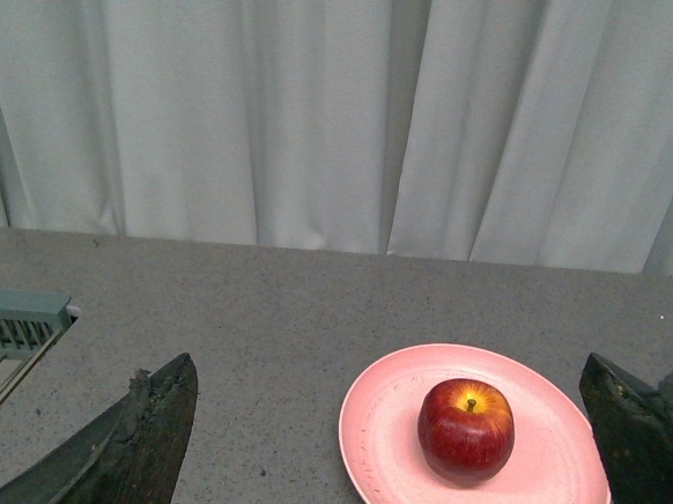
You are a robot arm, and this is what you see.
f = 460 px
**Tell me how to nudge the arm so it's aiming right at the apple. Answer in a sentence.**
Centering the claw on the apple means moving it 8.5 centimetres right and 20.5 centimetres down.

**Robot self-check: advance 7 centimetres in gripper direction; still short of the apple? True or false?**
true

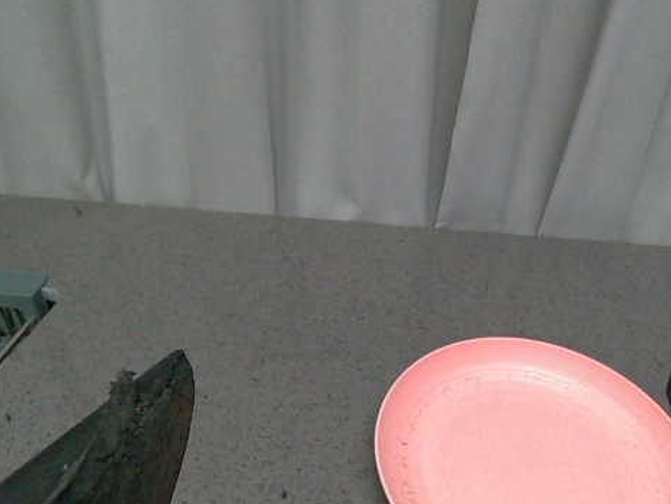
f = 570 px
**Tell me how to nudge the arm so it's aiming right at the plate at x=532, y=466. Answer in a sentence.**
Centering the claw on the plate at x=532, y=466 means moving it 10.7 centimetres right and 26.8 centimetres down.

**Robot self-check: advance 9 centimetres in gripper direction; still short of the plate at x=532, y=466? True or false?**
true

